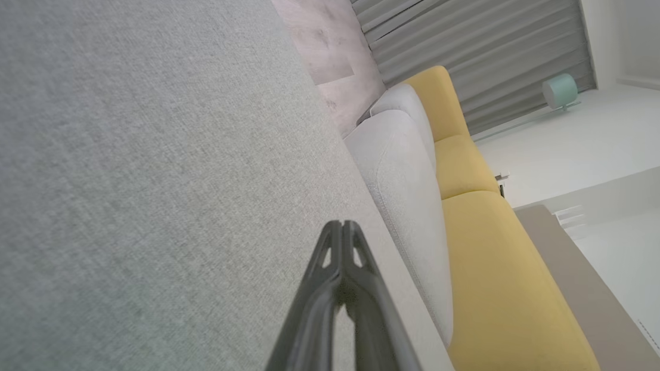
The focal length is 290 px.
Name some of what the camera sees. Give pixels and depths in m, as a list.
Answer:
- grey curtain (482, 45): 3.130 m

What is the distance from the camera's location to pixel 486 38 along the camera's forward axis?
3095 mm

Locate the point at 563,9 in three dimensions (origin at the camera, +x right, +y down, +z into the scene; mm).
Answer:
(2322, -1761, 2826)

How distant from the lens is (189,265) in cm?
13.3

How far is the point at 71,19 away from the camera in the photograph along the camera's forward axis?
0.130 m

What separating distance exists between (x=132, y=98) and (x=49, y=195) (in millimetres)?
60

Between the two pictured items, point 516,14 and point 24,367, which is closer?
point 24,367

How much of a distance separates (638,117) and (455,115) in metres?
1.341

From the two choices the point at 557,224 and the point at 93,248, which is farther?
the point at 557,224

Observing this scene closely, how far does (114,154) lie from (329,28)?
87.48 inches

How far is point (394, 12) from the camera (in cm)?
323.7

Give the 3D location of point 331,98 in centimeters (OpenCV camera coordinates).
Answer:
(1.1, -47.1, 161.1)

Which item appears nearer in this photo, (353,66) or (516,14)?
(353,66)

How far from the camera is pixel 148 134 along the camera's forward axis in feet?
0.460

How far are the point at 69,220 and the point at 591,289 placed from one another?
155.5 centimetres

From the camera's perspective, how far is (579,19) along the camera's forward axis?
9.259ft

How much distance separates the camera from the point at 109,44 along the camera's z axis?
0.463ft

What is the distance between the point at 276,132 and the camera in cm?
23.6
